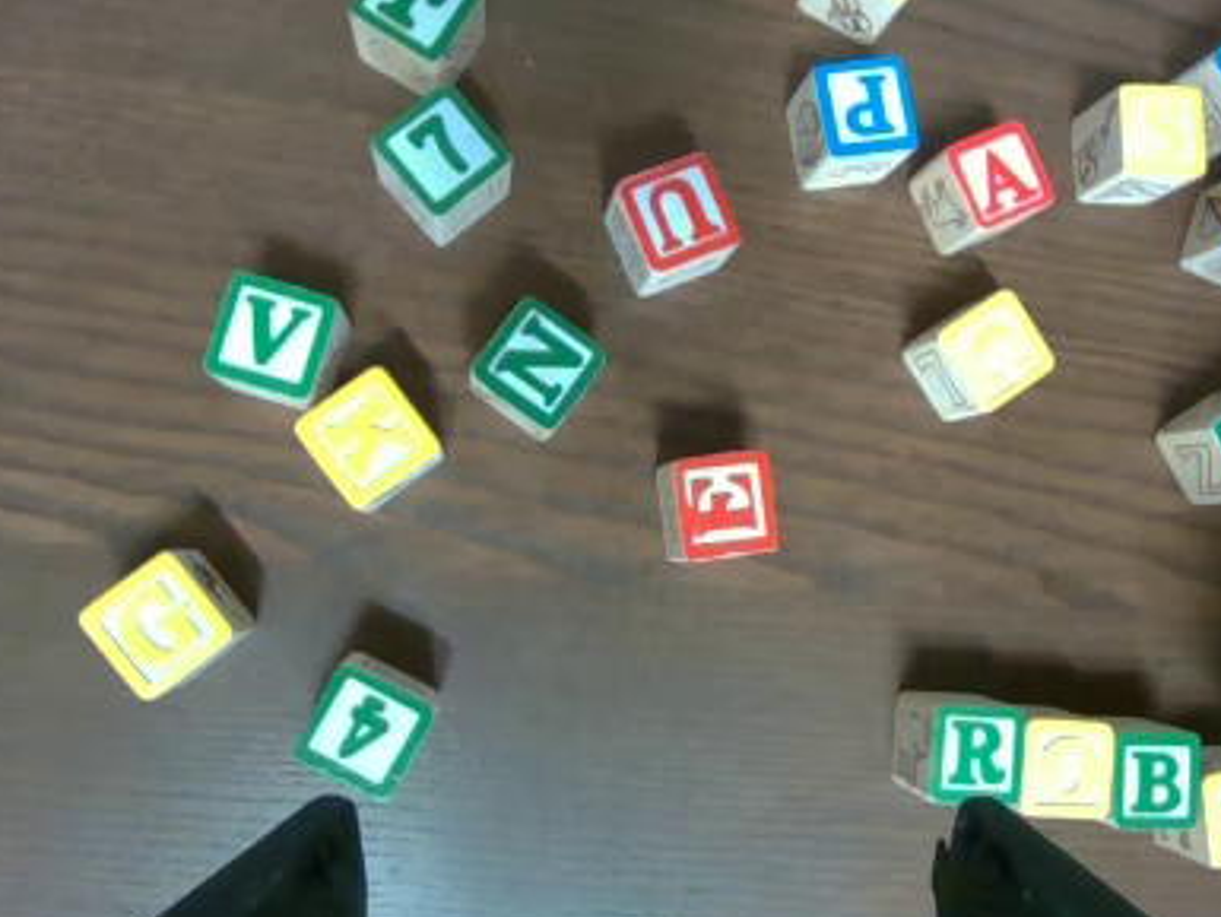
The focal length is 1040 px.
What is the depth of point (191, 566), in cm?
28.9
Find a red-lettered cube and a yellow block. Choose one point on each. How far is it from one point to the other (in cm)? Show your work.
Red-lettered cube: pixel (718, 496), depth ≈ 30.5 cm
Yellow block: pixel (372, 445), depth ≈ 29.0 cm
Difference across the image ≈ 9.9 cm
Depth difference = 30.5 − 29.0 = 1.5 cm
Total distance = √(difference across the image² + depth difference²) = √(9.9² + 1.5²) = 10.0 cm
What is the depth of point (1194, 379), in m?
0.366
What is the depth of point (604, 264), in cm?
33.4
